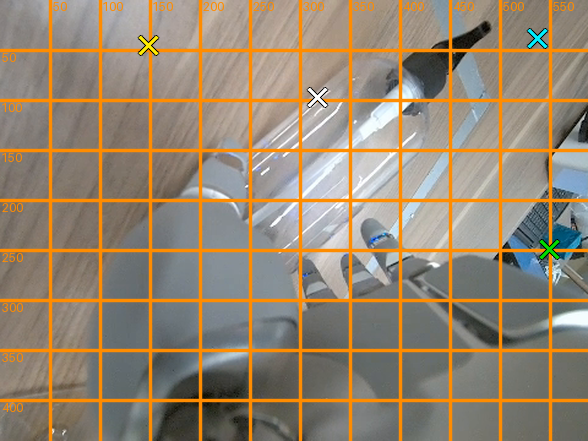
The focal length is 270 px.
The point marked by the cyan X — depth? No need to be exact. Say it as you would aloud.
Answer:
twenty-nine centimetres
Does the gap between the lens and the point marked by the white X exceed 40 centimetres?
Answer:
no
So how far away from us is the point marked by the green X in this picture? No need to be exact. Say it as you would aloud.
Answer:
seventy-eight centimetres
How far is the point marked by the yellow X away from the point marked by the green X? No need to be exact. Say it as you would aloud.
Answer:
one hundred centimetres
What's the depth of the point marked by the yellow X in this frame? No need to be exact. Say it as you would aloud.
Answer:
thirteen centimetres
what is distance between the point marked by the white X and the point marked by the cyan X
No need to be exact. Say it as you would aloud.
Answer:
twenty-six centimetres
